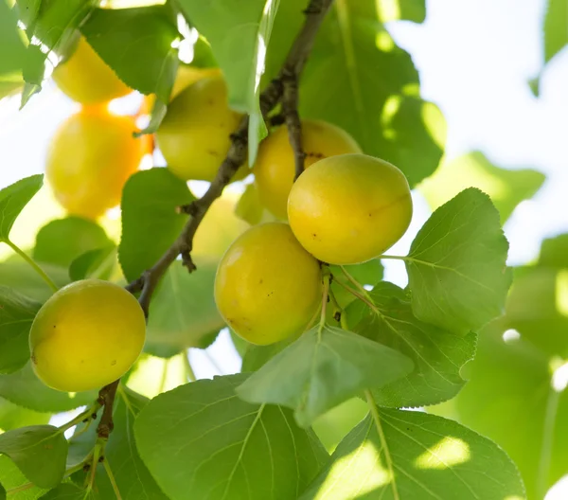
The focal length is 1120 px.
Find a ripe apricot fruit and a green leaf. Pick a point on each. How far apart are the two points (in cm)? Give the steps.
Ripe apricot fruit: pixel (349, 208), depth ≈ 37.8 cm
Green leaf: pixel (416, 463), depth ≈ 39.8 cm
Gap across the image ≈ 9.3 cm
Depth gap = 39.8 - 37.8 = 2.0 cm
Distance = √(gap across the image² + depth gap²) = √(9.3² + 2.0²) = 9.5 cm
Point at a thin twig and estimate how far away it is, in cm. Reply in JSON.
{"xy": [292, 119], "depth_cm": 45.2}
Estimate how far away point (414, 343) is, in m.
0.409
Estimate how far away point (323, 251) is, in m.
0.390
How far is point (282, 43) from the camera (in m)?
0.534
